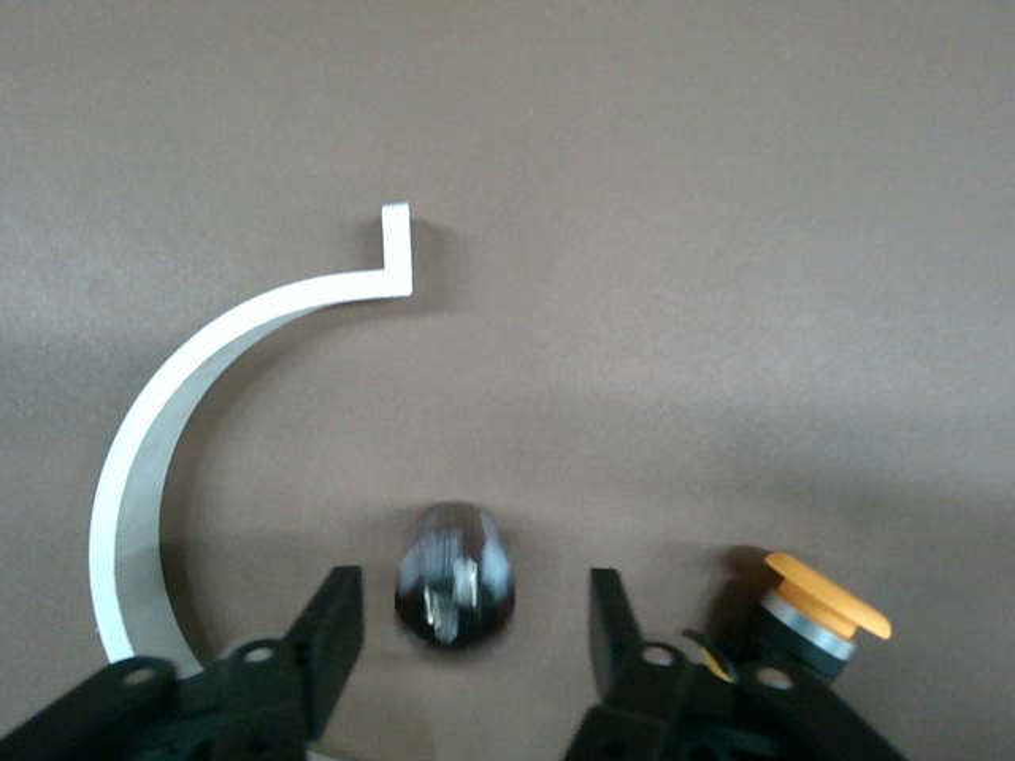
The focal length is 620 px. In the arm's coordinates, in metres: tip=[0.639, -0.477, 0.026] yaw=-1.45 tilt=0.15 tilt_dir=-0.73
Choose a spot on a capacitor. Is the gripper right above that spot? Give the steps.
Capacitor: pixel (455, 576)
Where the gripper would land: (473, 619)
Offset right in the picture ≈ -0.005 m
Offset up in the picture ≈ 0.017 m
Picture right, in the arm's axes = (cos(yaw), sin(yaw)) = (cos(-1.45), sin(-1.45)) = (0.121, -0.993)
Picture up, in the arm's axes = (-sin(yaw), cos(yaw)) = (0.993, 0.121)
Move = offset right * picture right + offset up * picture up = -0.005 * (0.121, -0.993) + 0.017 * (0.993, 0.121) = (0.016, 0.007) m
Target = tip + move = (0.639, -0.477) + (0.016, 0.007) = (0.655, -0.470) m
Distance to move = sqrt(0.016^2 + 0.007^2) = 0.017 m
Lined up (within 0.02 m)? 0.017 < 0.02, so yes
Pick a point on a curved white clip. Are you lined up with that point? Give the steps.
Curved white clip: pixel (167, 430)
Where the gripper would land: (473, 619)
Offset right in the picture ≈ -0.083 m
Offset up in the picture ≈ 0.051 m
Picture right, in the arm's axes = (cos(yaw), sin(yaw)) = (cos(-1.45), sin(-1.45)) = (0.121, -0.993)
Picture up, in the arm's axes = (-sin(yaw), cos(yaw)) = (0.993, 0.121)
Move = offset right * picture right + offset up * picture up = -0.083 * (0.121, -0.993) + 0.051 * (0.993, 0.121) = (0.041, 0.089) m
Target = tip + move = (0.639, -0.477) + (0.041, 0.089) = (0.680, -0.388) m
Distance to move = sqrt(0.041^2 + 0.089^2) = 0.098 m
Lined up (within 0.02 m)? 0.098 >= 0.02, so no
